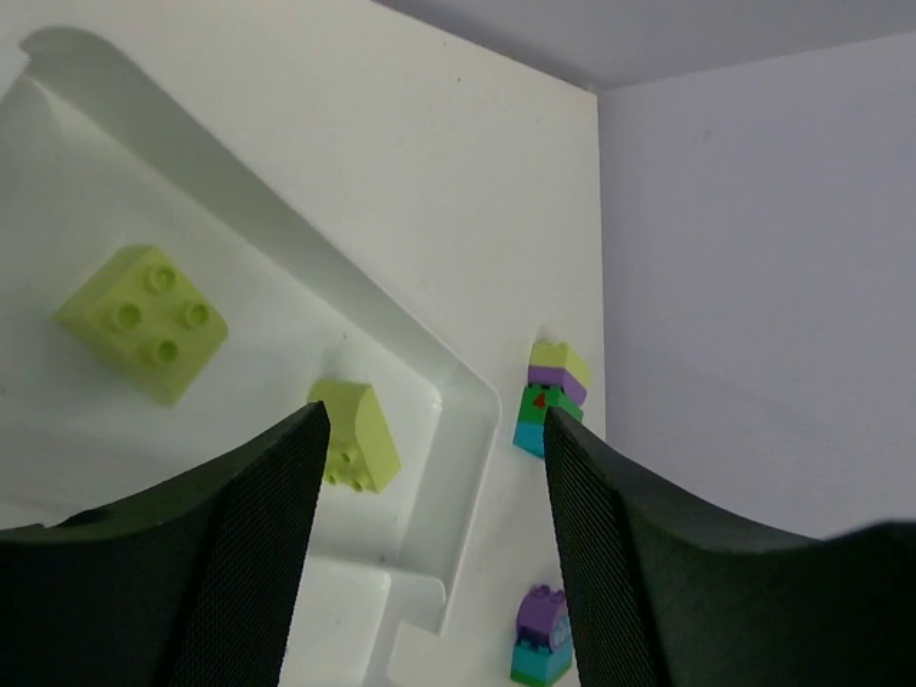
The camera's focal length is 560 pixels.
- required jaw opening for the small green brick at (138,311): 4 cm
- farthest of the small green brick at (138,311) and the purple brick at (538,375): the purple brick
